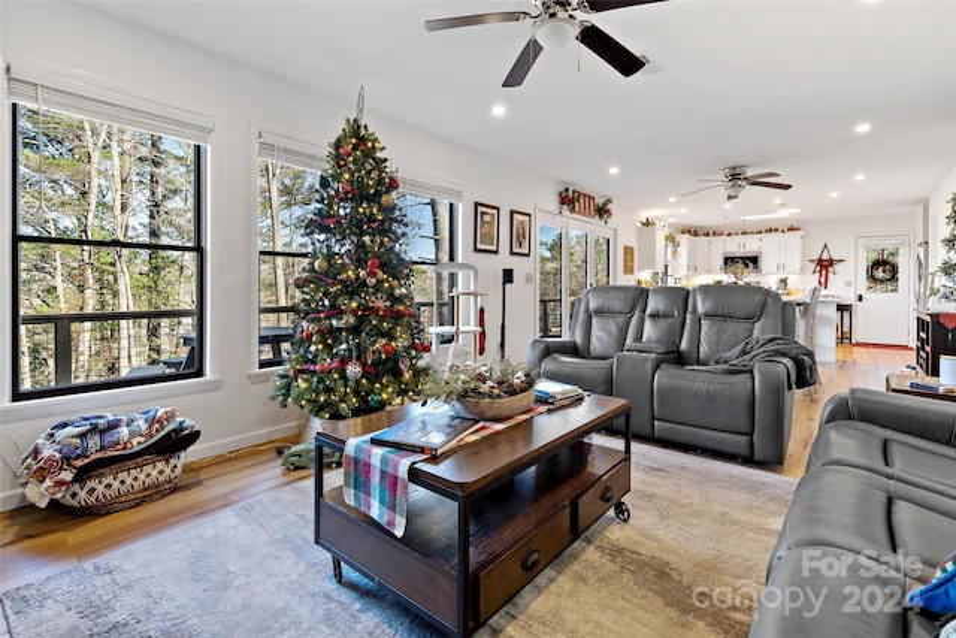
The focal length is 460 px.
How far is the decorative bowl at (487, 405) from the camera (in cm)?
184.0
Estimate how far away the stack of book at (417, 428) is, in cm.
164.5
